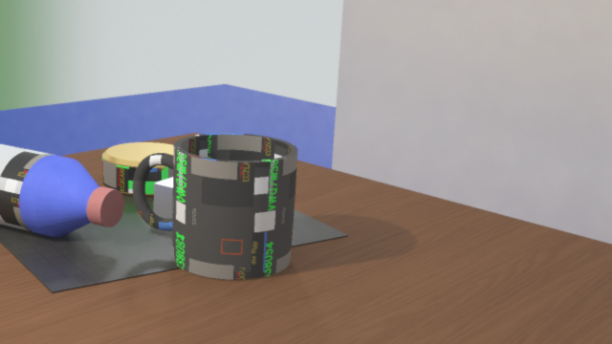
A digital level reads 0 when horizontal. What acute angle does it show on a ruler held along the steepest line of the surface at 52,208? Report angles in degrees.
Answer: 89
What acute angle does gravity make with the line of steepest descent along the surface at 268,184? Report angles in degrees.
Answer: 0
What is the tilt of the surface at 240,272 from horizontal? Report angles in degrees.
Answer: 88
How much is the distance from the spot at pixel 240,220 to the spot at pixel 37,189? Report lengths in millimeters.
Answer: 165
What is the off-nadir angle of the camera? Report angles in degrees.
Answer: 75
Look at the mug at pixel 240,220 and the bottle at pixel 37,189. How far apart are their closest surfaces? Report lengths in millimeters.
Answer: 11
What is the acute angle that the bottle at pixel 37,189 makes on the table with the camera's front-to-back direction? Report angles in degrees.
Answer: 65
